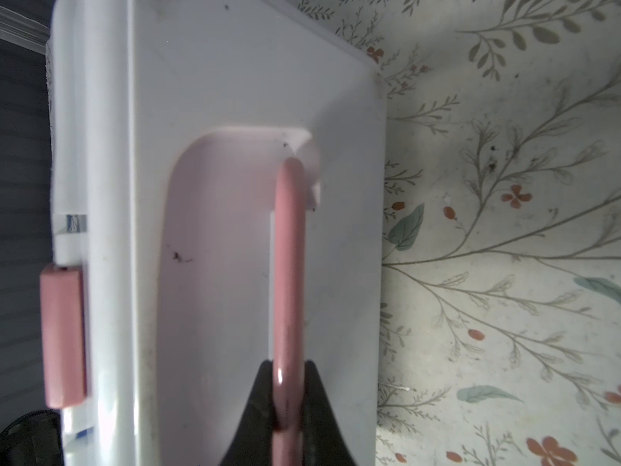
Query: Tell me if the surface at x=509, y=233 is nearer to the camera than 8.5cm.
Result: no
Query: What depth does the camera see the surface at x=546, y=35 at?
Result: 14.6cm, roughly.
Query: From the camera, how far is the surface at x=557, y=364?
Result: Close to 15.2cm.
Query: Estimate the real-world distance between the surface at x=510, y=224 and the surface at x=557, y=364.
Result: Looks like 7.3cm.
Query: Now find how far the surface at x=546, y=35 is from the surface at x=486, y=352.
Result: Straight line: 16.6cm.
